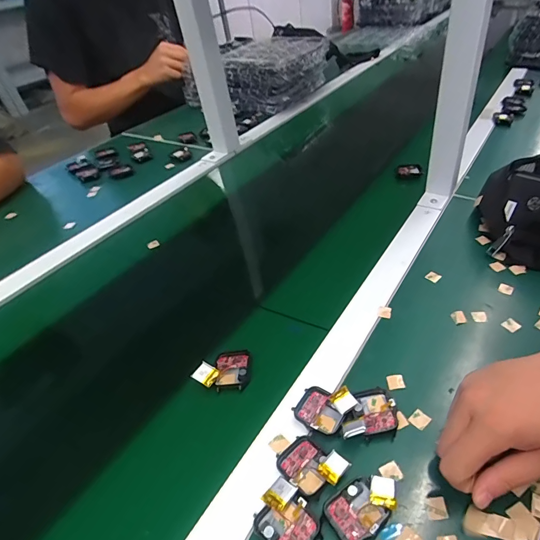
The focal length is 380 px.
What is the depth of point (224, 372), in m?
0.373
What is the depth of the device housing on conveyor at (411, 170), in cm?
67.0
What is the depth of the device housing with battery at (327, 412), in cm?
34.3
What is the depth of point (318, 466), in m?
0.299
